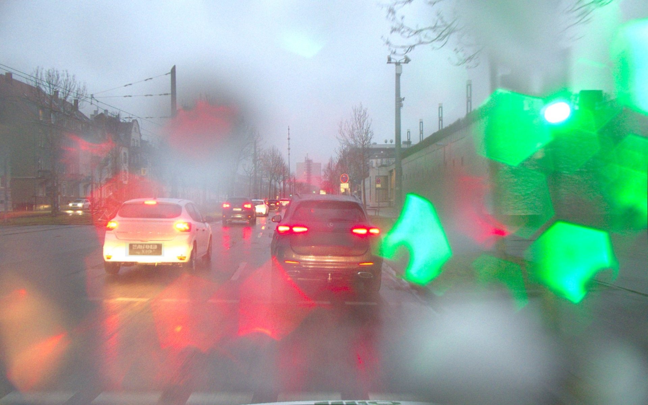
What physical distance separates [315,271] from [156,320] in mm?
3698

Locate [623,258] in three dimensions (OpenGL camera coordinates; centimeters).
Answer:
(643, -122, -1190)

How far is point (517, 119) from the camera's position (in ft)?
97.0

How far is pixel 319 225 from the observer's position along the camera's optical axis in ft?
26.9

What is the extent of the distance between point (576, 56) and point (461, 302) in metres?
3.92

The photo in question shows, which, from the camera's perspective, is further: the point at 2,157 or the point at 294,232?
the point at 2,157

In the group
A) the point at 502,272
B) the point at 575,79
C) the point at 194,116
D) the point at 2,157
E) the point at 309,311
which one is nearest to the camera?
the point at 575,79

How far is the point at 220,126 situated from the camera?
3862 cm

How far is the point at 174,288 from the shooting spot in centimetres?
1008

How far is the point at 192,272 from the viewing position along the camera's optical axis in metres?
10.3

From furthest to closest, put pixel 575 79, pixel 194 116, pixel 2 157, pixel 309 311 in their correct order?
1. pixel 194 116
2. pixel 2 157
3. pixel 309 311
4. pixel 575 79

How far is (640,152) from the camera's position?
29.6 metres

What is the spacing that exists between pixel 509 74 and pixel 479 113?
29.7m

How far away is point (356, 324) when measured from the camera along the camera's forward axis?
807 cm

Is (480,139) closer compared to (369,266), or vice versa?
(369,266)

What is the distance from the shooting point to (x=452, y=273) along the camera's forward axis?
10027mm

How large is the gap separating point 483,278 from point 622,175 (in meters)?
24.5

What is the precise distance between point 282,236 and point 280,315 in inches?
43.8

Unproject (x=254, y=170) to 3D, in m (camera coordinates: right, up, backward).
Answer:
(-9.12, 3.28, -66.18)

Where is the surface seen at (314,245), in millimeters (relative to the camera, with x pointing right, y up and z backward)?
(-225, -660, -8187)

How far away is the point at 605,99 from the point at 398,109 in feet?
43.3

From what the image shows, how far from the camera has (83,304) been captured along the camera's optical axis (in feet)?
32.1
